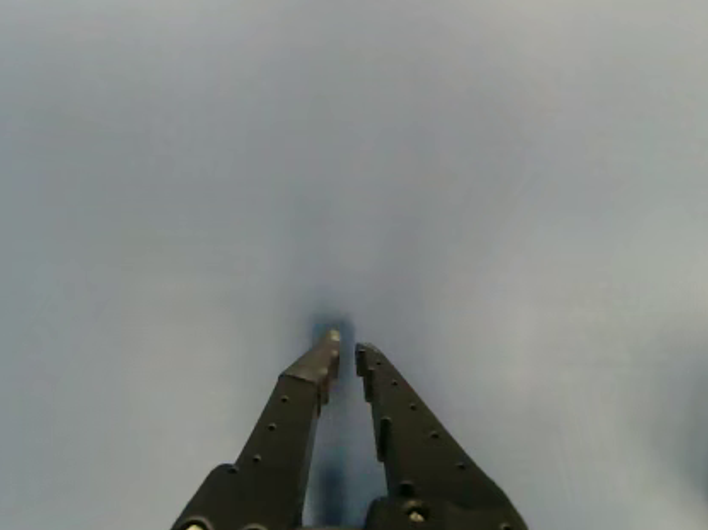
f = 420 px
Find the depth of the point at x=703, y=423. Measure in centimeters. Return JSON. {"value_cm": 17.1}
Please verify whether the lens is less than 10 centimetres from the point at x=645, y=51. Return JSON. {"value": false}
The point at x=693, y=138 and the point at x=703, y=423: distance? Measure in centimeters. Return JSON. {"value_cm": 10.9}
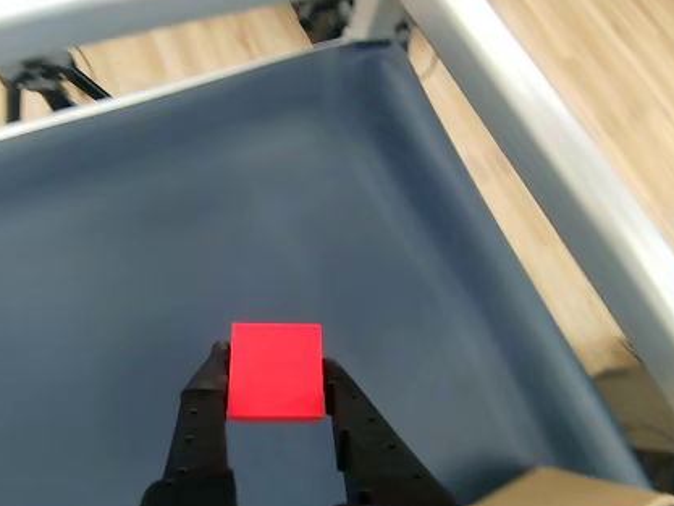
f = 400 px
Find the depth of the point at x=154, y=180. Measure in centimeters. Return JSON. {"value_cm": 27.7}
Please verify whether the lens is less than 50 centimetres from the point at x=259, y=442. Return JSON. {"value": true}
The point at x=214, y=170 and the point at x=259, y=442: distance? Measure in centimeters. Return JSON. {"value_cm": 19.4}
